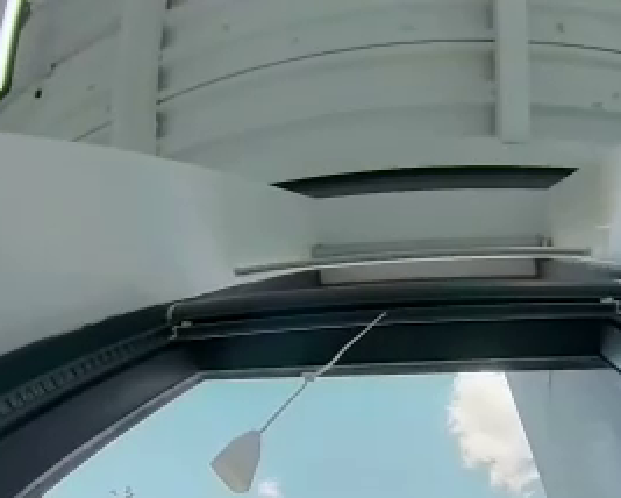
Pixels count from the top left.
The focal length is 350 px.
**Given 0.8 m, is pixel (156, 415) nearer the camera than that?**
Yep.

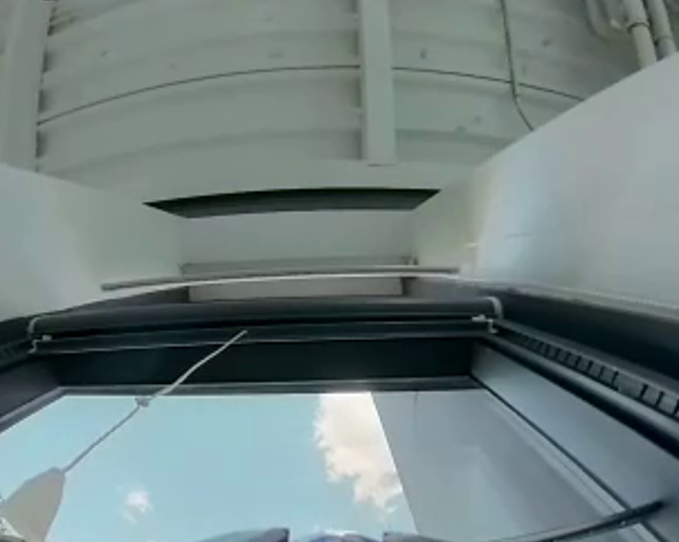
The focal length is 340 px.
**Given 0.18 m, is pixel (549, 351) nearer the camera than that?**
Nope.

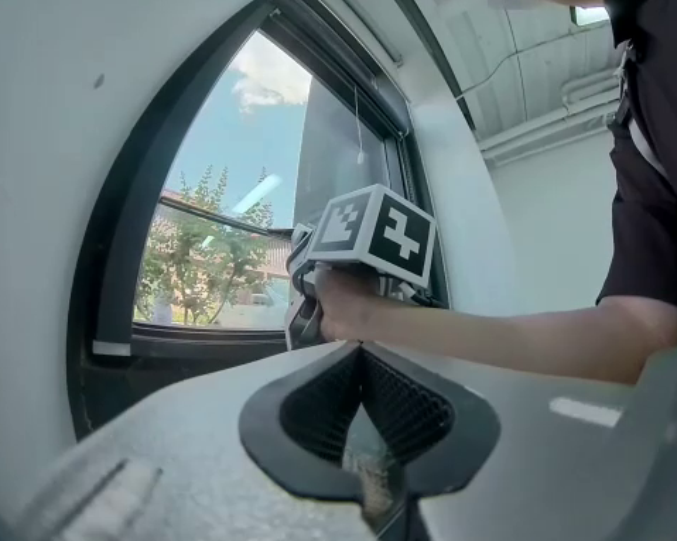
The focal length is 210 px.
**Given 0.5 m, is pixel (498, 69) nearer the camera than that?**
Nope.

